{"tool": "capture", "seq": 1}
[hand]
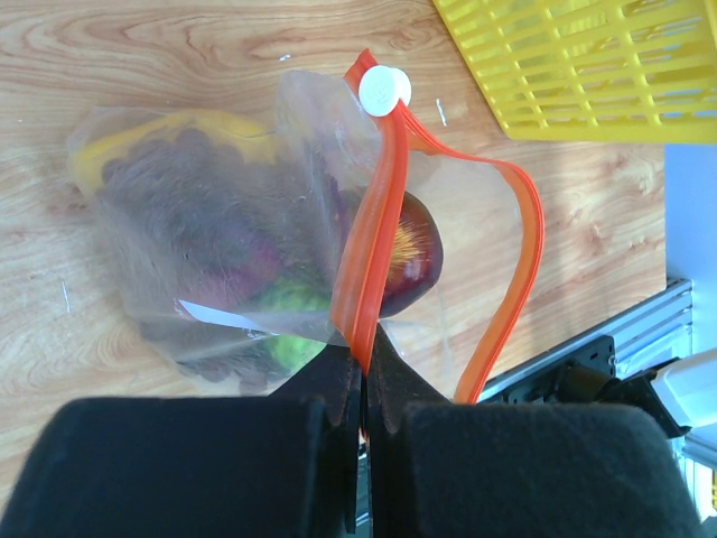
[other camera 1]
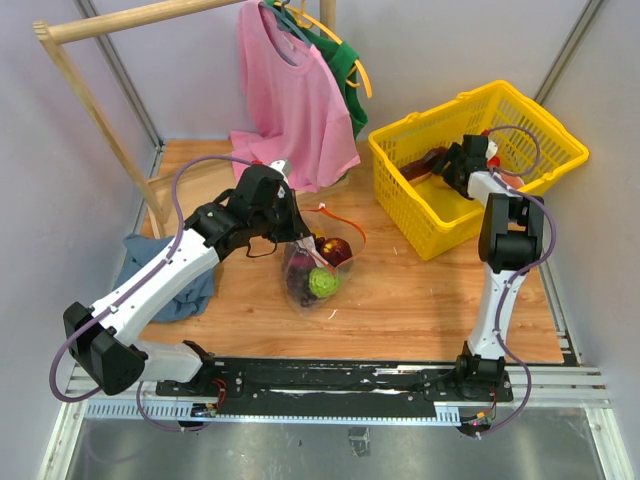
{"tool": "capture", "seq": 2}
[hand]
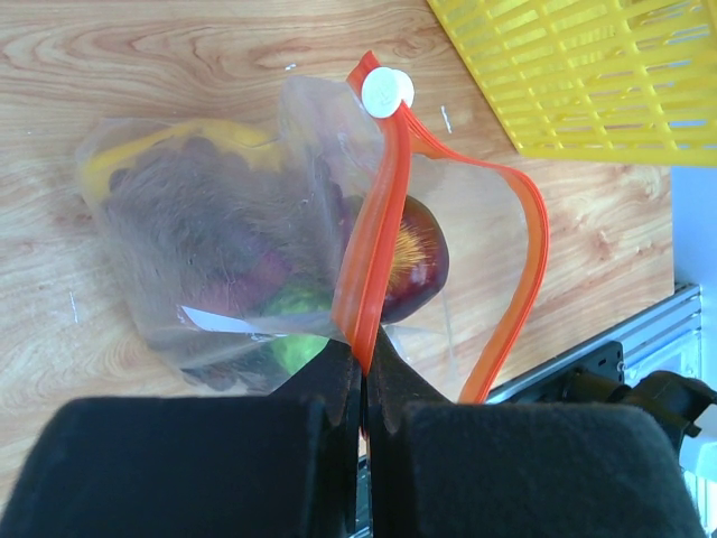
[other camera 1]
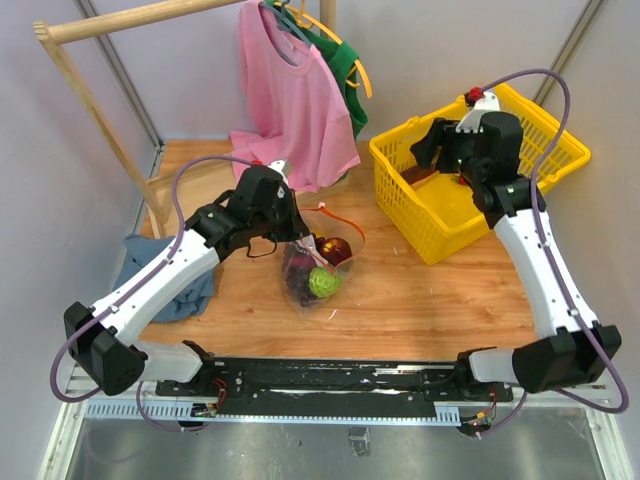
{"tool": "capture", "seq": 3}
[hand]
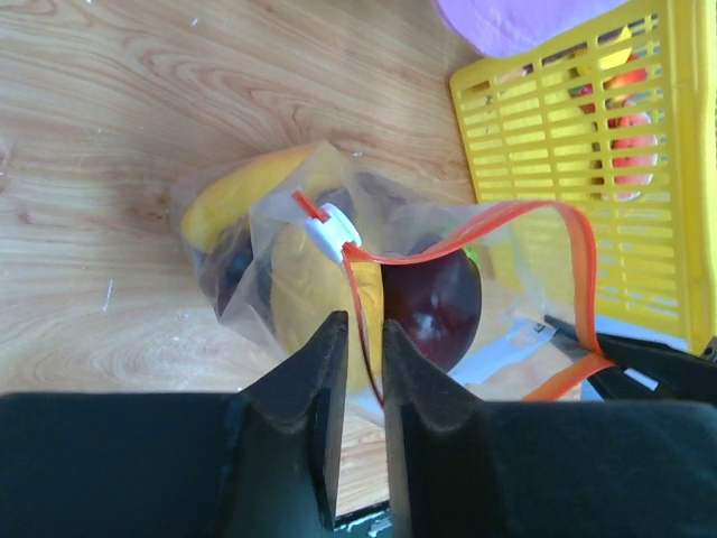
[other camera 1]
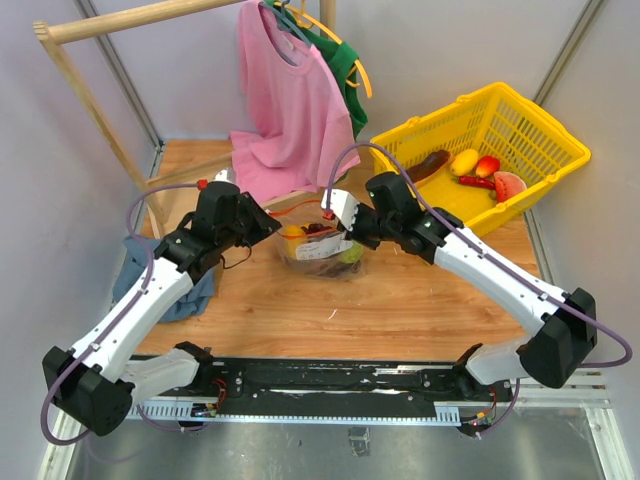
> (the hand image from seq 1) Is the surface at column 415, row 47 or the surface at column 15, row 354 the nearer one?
surface at column 15, row 354
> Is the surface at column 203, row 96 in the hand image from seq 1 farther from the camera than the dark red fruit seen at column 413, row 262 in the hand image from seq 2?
Yes
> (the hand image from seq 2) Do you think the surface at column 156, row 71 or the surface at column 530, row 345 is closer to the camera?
surface at column 156, row 71
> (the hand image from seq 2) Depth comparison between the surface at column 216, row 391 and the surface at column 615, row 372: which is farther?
surface at column 615, row 372
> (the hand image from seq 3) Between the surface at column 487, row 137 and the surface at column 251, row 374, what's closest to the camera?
surface at column 251, row 374
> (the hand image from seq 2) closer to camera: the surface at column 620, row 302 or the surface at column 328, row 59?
surface at column 328, row 59
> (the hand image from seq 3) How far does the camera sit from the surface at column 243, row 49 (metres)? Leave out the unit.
0.329
